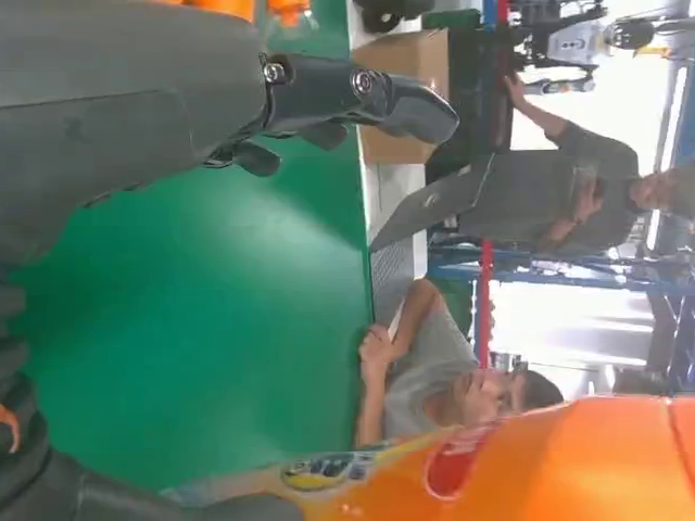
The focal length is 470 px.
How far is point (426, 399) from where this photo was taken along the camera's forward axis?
3.181 feet

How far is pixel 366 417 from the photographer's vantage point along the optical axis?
91.5 centimetres

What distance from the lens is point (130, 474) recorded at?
37.5 centimetres

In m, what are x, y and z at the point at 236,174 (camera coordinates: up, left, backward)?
(0.092, 0.119, -0.503)

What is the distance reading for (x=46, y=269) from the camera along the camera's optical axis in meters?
0.30

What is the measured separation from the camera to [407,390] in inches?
38.84

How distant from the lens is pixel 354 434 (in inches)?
35.45

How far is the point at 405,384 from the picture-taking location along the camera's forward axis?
3.274 feet

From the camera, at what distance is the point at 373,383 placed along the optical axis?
3.036 ft

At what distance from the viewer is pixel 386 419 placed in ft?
3.14

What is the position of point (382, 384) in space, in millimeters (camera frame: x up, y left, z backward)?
(-251, -71, -949)

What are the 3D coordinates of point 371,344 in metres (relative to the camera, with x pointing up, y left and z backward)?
(-0.166, -0.048, -0.928)
